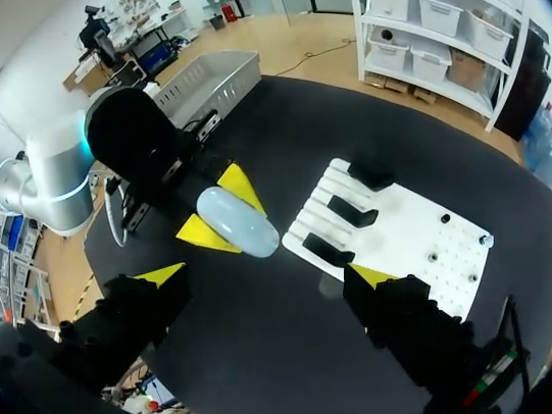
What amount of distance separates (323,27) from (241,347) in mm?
3082

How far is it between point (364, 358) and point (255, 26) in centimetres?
377.3

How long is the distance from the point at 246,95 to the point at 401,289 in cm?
50.8

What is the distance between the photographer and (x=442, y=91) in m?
1.011

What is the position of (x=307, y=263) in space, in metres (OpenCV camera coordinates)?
(0.042, 0.076, 0.281)

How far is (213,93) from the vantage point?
1.244 feet

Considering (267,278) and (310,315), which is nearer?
(310,315)

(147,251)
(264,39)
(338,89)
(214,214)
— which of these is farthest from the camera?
(264,39)

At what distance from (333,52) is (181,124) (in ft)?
6.360

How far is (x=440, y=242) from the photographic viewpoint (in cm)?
23.0

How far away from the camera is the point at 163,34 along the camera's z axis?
92.33 inches

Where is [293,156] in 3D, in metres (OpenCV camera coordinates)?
(0.029, -0.085, 0.355)

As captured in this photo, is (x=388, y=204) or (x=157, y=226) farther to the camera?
(x=157, y=226)

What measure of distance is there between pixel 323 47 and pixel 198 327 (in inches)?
95.79

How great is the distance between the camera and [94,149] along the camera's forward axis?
11.5 cm

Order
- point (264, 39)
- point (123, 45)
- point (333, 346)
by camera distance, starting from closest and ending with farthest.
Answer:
point (333, 346)
point (123, 45)
point (264, 39)

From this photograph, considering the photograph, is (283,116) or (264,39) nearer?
(283,116)

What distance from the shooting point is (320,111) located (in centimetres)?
38.2

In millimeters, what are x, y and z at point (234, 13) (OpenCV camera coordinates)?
(-791, -3614, 2776)

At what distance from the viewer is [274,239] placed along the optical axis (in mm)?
127

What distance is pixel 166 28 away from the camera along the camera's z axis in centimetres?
250.4

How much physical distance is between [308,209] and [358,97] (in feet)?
0.870

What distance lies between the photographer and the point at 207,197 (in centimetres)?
11.5
